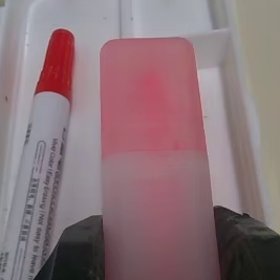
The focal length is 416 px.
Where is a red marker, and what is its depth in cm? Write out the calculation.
Location: (37, 202)
Edges: (11, 208), (54, 217)
Size in pixels = √((54 − 11)² + (217 − 208)²) = 44 px
True size ≈ 1.4 cm
Depth = focal length × true size ÷ size in pixels = 416 × 1.4 ÷ 44 = 13.2 cm
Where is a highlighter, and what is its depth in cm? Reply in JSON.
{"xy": [152, 202], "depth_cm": 9.5}
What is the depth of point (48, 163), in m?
0.137
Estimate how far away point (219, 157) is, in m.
0.132
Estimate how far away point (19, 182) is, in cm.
13.5
